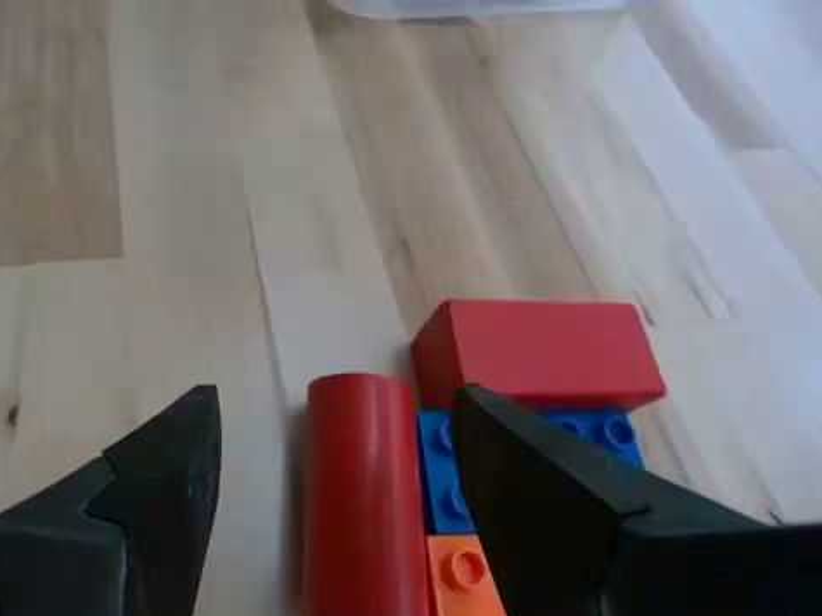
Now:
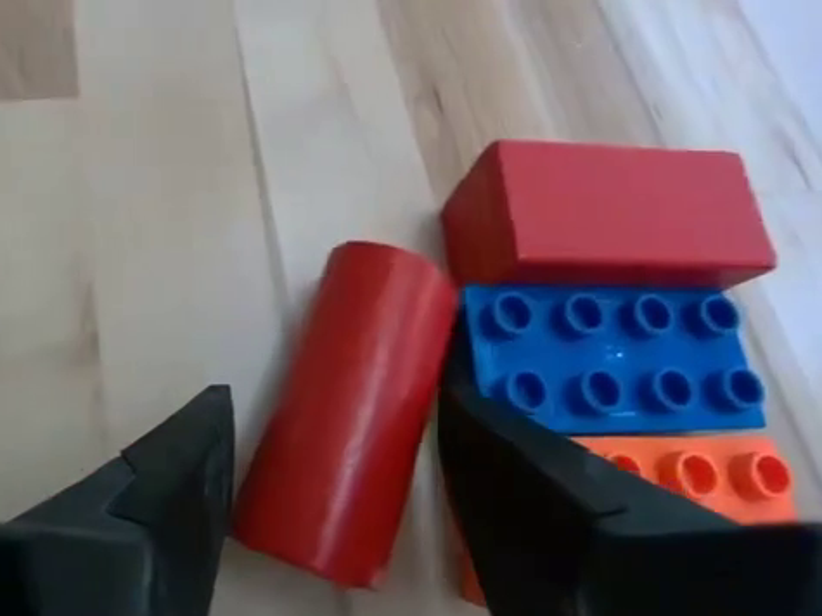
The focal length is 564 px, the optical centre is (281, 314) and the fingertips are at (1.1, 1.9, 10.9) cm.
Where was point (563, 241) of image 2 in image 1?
[500, 376]
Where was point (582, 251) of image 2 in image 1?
[512, 386]
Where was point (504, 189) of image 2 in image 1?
[453, 337]
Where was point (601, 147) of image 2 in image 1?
[529, 303]
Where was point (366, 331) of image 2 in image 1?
[353, 440]
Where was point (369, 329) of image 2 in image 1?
[356, 438]
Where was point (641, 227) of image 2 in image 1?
[557, 365]
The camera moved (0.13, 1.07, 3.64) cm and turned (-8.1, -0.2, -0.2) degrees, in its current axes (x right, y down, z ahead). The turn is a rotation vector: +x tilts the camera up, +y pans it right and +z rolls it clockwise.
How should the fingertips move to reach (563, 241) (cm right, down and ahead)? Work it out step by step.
Match in image 1: (500, 376)
Lens distortion: small
Corrected for the turn = (500, 376) rotated by (8.1, 0.2, 0.2) degrees = (501, 297)
Disparity in x = 501 - 563 = -62 px
Pixels from centre = 501 - 281 = 220 px
Depth = (focal length * move right - pixels from centre * move ahead) / disparity = (564 * 0.13 - 220 * 3.64) / (-62) = (73.32 - 800.8) / (-62) = -727.48 / (-62) = 11.7 cm
Right of the camera = (x - centre x) * depth / focal length = (563 - 281) * 11.7 / 564 = 5.8 cm
Down from the camera = (y - centre y) * depth / focal length = (241 - 314) * 11.7 / 564 = -1.5 cm
Offset = (right, down, depth) - fingertips = (5.8, -1.5, 11.7) - (1.1, 1.9, 10.9) = (4.7, -3.4, 0.8) cm
Between the fingers? no
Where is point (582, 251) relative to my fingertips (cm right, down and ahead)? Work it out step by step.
Match in image 1: (512, 386)
Lens distortion: small
Corrected for the turn = (512, 386) rotated by (8.1, 0.2, 0.2) degrees = (512, 307)
Disparity in x = 512 - 582 = -70 px
Pixels from centre = 512 - 281 = 231 px
Depth = (focal length * move right - pixels from centre * move ahead) / disparity = (564 * 0.13 - 231 * 3.64) / (-70) = (73.32 - 840.84) / (-70) = -767.52 / (-70) = 11.0 cm
Right of the camera = (x - centre x) * depth / focal length = (582 - 281) * 11.0 / 564 = 5.9 cm
Down from the camera = (y - centre y) * depth / focal length = (251 - 314) * 11.0 / 564 = -1.2 cm
Offset = (right, down, depth) - fingertips = (5.9, -1.2, 11.0) - (1.1, 1.9, 10.9) = (4.8, -3.1, 0.1) cm
Between the fingers? no
